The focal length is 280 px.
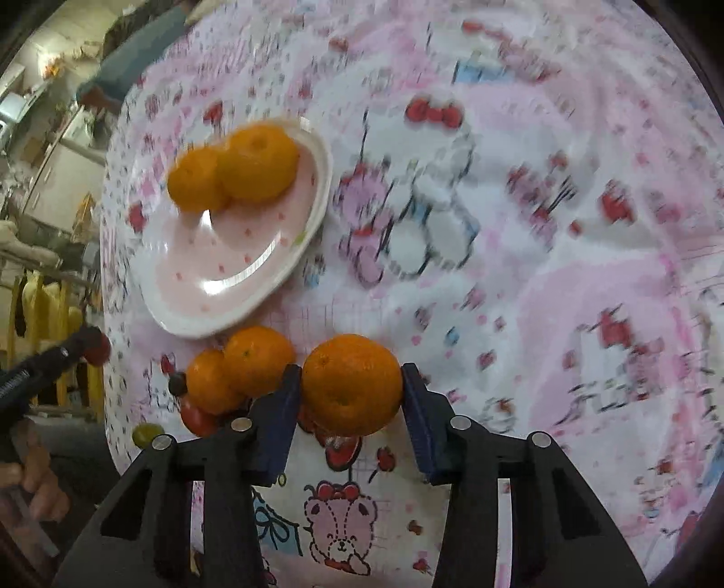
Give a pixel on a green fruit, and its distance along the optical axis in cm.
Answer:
[147, 434], 17.5 cm

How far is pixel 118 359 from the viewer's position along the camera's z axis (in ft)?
0.726

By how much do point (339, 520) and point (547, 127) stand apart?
0.275 meters

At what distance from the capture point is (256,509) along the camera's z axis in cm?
14.0

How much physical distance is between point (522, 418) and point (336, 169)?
188 mm

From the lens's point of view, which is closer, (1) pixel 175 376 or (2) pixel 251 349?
(2) pixel 251 349

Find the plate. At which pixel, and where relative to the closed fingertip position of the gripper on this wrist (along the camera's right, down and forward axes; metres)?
(190,316), offset (-0.123, -0.025, 0.057)

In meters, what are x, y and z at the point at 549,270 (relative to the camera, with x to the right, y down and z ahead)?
(0.109, -0.017, 0.125)

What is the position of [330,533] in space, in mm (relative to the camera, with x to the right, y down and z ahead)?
(-12, 133, 120)

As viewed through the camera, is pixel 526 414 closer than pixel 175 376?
Yes

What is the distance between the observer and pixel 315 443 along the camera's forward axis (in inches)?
5.79

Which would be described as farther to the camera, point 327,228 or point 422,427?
point 327,228

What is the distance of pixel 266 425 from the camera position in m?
0.077

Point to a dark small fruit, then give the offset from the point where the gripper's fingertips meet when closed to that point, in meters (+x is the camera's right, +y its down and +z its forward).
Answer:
[177, 385], offset (-0.139, 0.030, 0.054)

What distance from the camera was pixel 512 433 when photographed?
100 mm

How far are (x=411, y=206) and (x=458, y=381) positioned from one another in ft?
0.321

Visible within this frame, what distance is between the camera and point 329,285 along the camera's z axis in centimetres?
16.7

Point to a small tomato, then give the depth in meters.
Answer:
[196,418], 0.161 meters

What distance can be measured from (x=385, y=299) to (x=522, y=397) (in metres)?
0.087

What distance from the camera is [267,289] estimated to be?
0.509ft

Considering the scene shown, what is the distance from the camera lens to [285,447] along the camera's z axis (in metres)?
0.079
